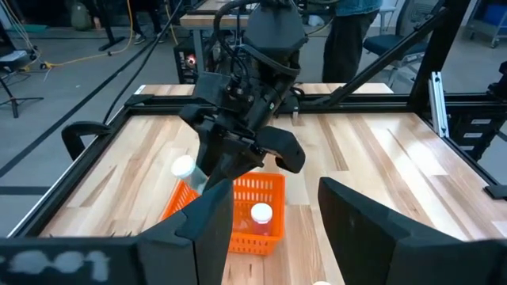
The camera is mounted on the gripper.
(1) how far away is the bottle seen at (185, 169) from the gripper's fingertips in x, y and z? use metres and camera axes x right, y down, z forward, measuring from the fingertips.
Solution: (-0.085, 0.008, 0.166)
